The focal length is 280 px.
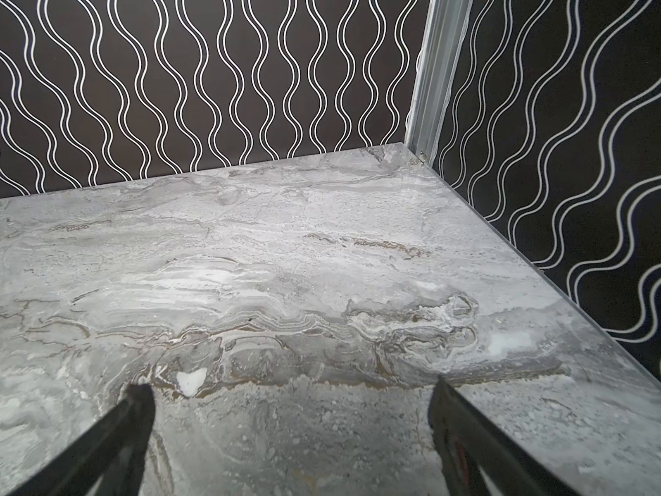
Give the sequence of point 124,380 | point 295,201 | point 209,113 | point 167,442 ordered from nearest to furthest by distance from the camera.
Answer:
point 167,442, point 124,380, point 295,201, point 209,113

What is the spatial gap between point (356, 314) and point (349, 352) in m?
0.032

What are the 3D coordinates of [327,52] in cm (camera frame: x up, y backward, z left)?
(26.0, -39.6, 0.7)

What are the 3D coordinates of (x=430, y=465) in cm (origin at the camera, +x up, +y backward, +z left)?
(-11.3, -16.3, -5.5)

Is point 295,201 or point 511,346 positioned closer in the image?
point 511,346

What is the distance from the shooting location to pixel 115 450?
69 mm

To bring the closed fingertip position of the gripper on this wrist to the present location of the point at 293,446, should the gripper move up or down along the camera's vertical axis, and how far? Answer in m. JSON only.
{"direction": "down", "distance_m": 0.060}

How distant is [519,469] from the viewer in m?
0.067

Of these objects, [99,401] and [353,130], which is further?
[353,130]

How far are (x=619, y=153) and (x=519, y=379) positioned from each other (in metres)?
0.188

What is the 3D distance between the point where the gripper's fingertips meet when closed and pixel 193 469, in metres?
0.112

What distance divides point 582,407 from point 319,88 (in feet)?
1.399

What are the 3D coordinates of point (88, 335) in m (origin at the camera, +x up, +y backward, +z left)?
(-0.067, -0.208, 0.200)

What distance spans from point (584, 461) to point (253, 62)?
0.480 m

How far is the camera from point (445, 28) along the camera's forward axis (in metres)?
0.397

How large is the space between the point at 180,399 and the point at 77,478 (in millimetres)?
138

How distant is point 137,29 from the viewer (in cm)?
32.8

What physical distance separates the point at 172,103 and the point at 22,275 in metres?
0.273

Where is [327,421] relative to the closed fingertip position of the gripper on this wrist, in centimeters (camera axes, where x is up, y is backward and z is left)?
(-5.1, -8.0, -0.8)

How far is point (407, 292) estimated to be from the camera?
251 millimetres

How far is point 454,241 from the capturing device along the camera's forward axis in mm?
301

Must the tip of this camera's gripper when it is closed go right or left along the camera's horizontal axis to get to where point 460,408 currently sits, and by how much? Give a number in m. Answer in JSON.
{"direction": "right", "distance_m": 0.048}

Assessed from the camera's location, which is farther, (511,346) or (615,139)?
(615,139)

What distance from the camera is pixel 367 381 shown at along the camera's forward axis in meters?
0.195

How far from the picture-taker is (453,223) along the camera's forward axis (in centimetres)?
32.2

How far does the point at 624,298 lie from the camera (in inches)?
10.29

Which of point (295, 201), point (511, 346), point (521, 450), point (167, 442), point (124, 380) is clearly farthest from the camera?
point (295, 201)
